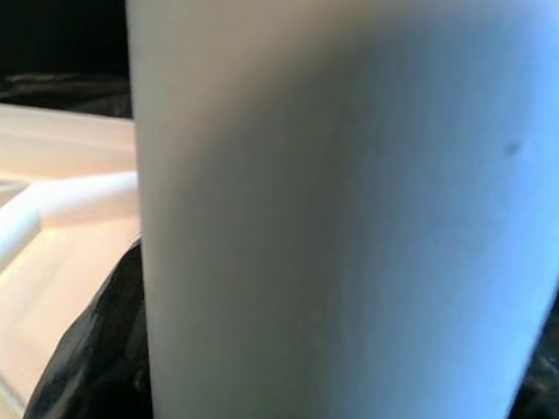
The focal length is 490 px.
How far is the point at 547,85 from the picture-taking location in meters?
0.050

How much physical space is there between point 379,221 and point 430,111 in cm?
1.2

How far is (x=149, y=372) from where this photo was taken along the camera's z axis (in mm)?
62

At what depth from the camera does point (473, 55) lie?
0.154 ft

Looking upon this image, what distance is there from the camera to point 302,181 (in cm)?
5.0

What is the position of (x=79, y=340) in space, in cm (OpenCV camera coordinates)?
(-2.6, 1.7, 6.3)

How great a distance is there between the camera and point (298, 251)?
5.3cm

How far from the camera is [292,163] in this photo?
4.9 centimetres

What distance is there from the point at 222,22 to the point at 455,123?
25 mm

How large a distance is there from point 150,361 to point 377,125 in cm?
4.0

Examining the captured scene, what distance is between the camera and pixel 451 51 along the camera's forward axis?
0.152 feet

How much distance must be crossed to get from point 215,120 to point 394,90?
1.8 centimetres

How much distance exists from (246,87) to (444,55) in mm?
19

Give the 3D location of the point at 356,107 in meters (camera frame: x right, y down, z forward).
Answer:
(0.007, -0.010, 0.047)

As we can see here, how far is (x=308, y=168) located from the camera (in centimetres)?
4.9

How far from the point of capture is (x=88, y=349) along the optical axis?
6.1 cm

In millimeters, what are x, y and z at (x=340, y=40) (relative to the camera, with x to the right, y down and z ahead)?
(6, -16, 45)
